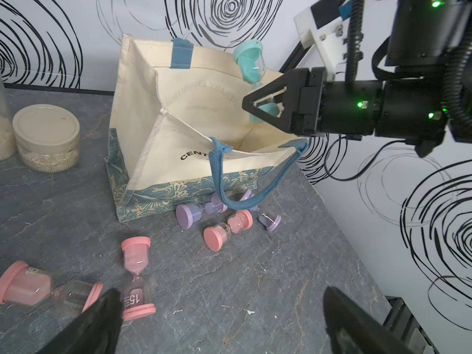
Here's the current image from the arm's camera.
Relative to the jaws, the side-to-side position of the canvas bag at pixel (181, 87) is 7 cm left.
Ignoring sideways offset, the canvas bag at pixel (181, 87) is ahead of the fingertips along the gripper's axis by 33 cm.
